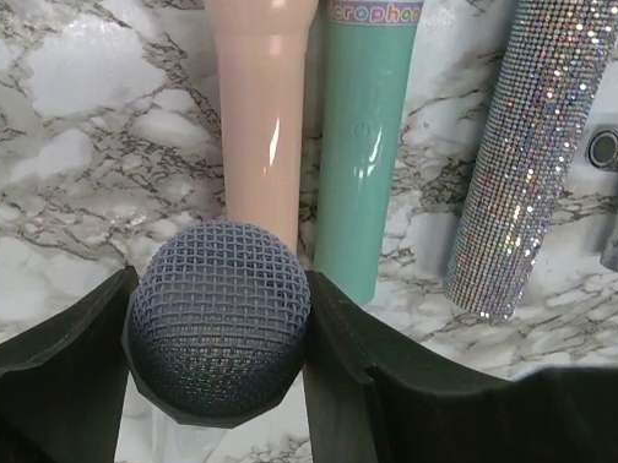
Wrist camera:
- To grasp the microphone located at column 213, row 332, what opening width is needed?
[A] 5.5 centimetres
[B] 3.2 centimetres
- [A] 5.5 centimetres
- Work out how far the microphone located at column 213, row 332 is from the glitter mic located at column 574, row 0.
[A] 6.3 centimetres
[B] 33.5 centimetres
[C] 19.1 centimetres
[D] 10.9 centimetres
- [C] 19.1 centimetres
- Which one is farther, camera-wise: the glitter mic located at column 574, row 0 or the microphone located at column 213, row 332?
[A] the microphone
[B] the glitter mic
- [B] the glitter mic
